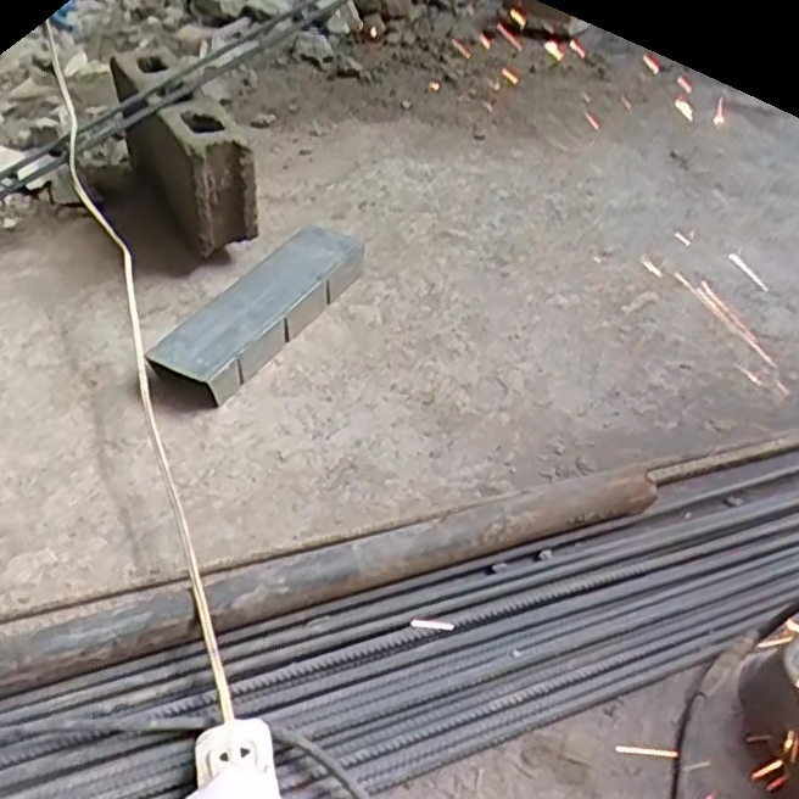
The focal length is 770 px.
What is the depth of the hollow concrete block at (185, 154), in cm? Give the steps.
Edges: (123, 53), (251, 240)
Actual size ≈ 34.6 cm
Size in pixels = √((251 − 123)² + (240 − 53)²) = 227 px
Depth = focal length × actual size / size in pixels = 770 × 34.6 / 227 = 117.4 cm
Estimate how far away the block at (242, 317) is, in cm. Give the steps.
Edges: (183, 379), (347, 235)
Actual size ≈ 29.4 cm
Size in pixels = √((347 − 183)² + (379 − 235)²) = 218 px
Depth = focal length × actual size / size in pixels = 770 × 29.4 / 218 = 103.8 cm
